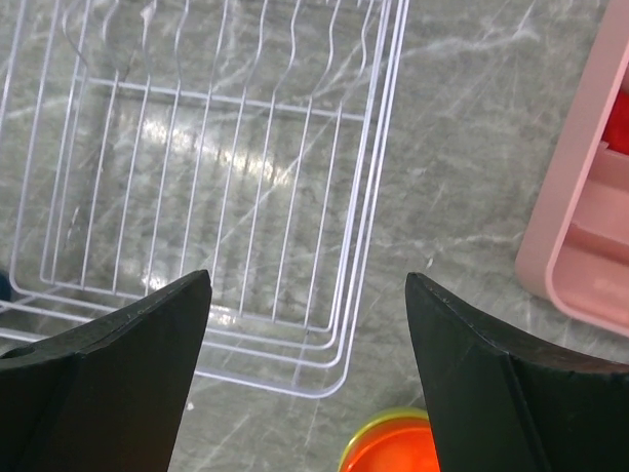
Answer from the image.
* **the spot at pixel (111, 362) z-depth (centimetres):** 8
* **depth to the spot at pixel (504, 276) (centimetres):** 36
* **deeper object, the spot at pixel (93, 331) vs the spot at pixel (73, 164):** spot at pixel (73, 164)
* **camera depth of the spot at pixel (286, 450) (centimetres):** 38
